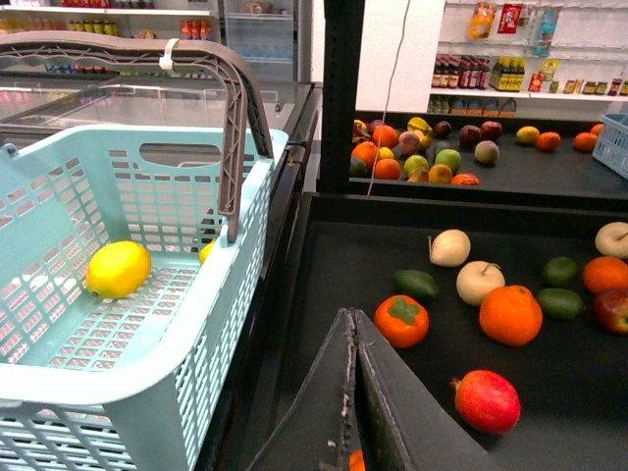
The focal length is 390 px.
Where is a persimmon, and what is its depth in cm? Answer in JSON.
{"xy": [401, 321], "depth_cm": 61.9}
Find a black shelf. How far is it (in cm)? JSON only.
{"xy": [323, 265], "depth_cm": 82.8}
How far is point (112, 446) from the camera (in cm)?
22.1
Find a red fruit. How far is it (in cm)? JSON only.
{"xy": [488, 401], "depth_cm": 49.7}
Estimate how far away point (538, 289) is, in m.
0.780
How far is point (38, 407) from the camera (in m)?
0.201
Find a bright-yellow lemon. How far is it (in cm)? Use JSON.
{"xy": [119, 269], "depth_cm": 46.4}
